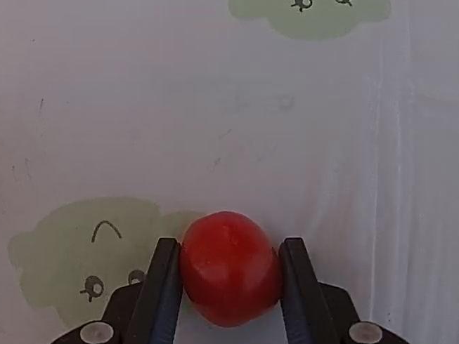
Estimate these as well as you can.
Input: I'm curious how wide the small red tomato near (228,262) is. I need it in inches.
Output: It's about 1.0 in across.
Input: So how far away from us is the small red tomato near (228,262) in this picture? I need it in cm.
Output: Depth: 10.6 cm.
